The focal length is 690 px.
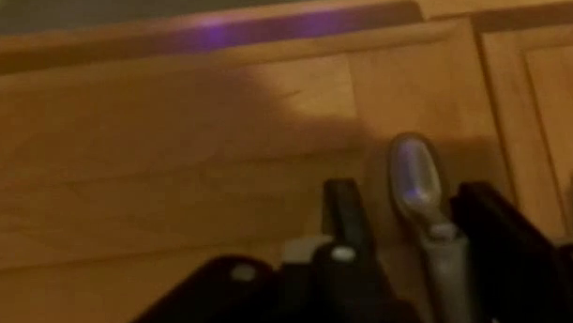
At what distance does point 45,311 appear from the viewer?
0.199 m

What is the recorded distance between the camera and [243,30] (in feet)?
0.757

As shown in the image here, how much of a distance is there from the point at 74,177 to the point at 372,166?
0.292 feet

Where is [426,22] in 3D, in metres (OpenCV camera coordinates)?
(0.046, -0.046, 0.229)

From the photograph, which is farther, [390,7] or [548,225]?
[390,7]

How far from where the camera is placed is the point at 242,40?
0.229 metres

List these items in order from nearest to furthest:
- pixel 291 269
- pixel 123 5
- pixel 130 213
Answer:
pixel 291 269 → pixel 130 213 → pixel 123 5

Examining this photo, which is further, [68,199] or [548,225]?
[68,199]

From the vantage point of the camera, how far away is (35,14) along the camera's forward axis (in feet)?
1.938

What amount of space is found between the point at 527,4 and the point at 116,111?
13.9cm

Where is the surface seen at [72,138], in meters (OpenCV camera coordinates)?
(-0.065, -0.007, 0.210)

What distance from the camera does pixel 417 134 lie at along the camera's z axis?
7.78 inches

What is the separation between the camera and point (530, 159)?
7.45 inches

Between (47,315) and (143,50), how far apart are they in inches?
3.55

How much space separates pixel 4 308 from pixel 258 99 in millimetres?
97

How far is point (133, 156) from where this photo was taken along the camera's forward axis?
208 millimetres

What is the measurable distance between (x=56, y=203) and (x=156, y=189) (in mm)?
30

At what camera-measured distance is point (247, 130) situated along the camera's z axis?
0.208 m

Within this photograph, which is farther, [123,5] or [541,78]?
[123,5]

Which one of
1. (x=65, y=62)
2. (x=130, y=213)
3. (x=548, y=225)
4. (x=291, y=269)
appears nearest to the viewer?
(x=291, y=269)

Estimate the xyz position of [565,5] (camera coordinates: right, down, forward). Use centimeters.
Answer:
(9.3, -5.2, 22.9)

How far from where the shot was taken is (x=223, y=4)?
0.588m

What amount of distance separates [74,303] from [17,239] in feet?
0.084
